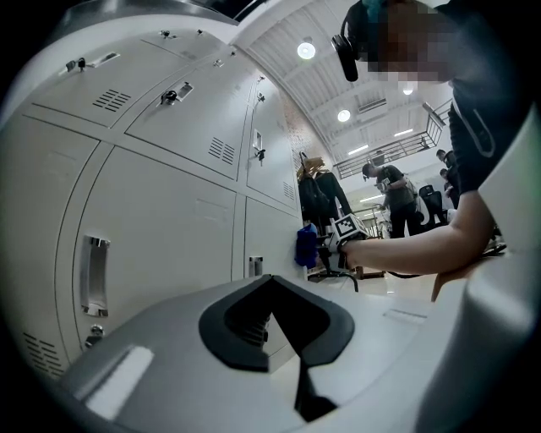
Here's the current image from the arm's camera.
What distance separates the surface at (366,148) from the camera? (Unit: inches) 160.7 inches
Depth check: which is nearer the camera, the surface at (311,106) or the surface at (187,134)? the surface at (187,134)
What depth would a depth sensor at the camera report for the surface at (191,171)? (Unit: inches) 8.7 inches
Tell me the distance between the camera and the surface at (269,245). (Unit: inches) 13.1 inches
